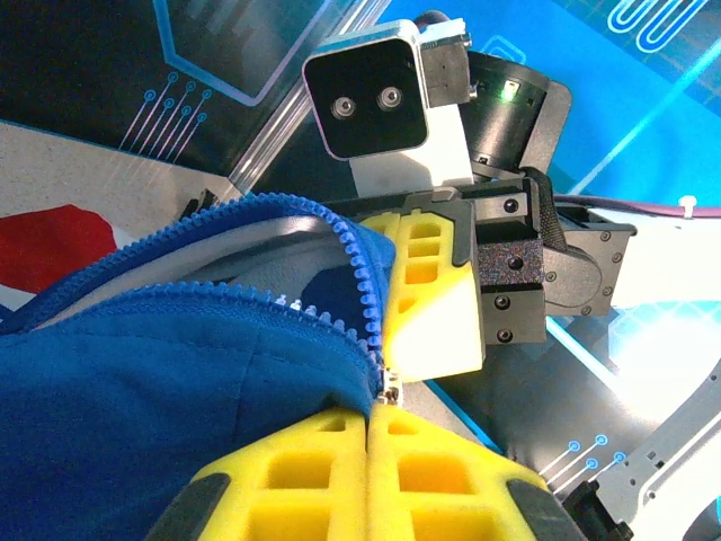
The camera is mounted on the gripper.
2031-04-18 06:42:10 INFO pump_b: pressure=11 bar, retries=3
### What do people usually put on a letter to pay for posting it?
A postage stamp

### How far back from the lens is the spot at pixel (41, 256)? (in centimetres)
34 centimeters

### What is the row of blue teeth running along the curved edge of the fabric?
Part of a zipper

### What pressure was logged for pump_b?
11 bar

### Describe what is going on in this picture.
Yellow gripper fingers are at the open zipper of a piece of blue fabric. Another robot arm with a small camera and a yellow fingertip reaches in from the other side. The surface behind them has a dark and bright blue design with circuit-like lines.

